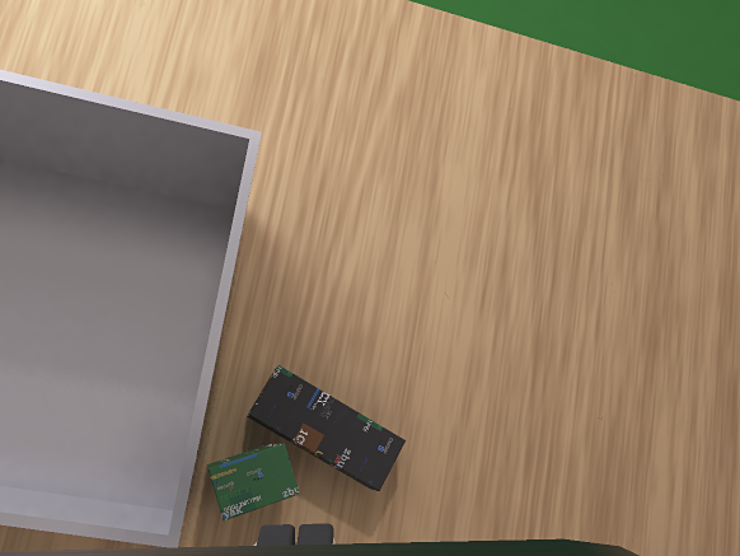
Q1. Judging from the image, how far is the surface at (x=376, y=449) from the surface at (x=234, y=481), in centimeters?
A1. 12.4 centimeters.

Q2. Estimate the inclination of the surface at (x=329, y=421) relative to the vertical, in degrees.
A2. 90°.

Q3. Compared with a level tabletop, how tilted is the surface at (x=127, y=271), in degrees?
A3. 0°.

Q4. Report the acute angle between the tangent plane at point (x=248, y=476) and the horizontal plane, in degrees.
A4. 0°.

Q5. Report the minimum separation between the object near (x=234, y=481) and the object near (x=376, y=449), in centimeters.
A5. 0.8 centimeters.

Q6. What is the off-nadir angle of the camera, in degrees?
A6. 19°.

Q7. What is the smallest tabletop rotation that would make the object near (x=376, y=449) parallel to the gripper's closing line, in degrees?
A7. 31°.

